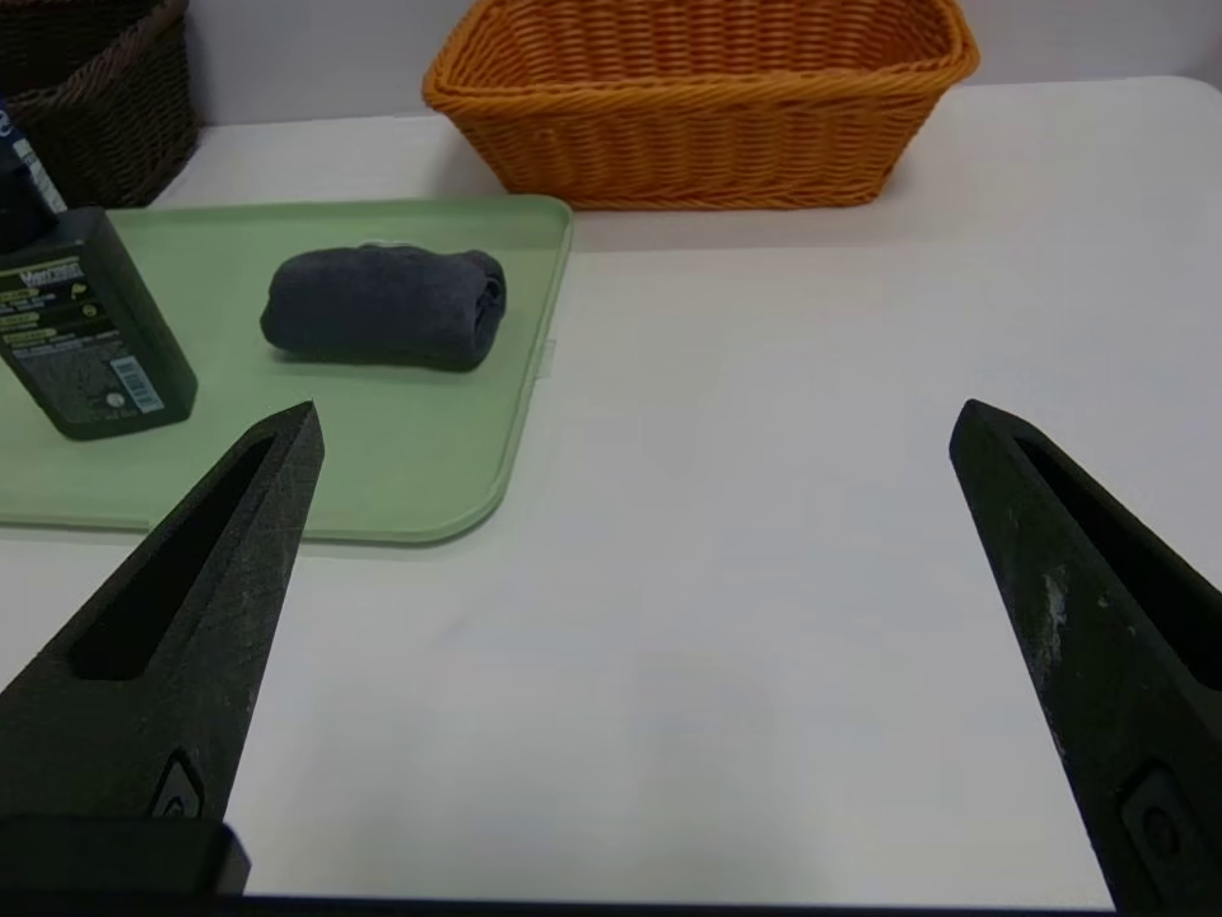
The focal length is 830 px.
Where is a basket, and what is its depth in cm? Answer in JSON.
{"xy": [633, 103], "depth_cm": 42.2}
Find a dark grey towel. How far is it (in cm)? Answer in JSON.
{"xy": [372, 303], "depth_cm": 39.2}
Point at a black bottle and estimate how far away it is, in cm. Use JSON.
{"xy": [43, 278], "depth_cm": 34.3}
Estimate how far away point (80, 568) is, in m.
0.350
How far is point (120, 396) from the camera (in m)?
0.390
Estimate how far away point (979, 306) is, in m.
0.407
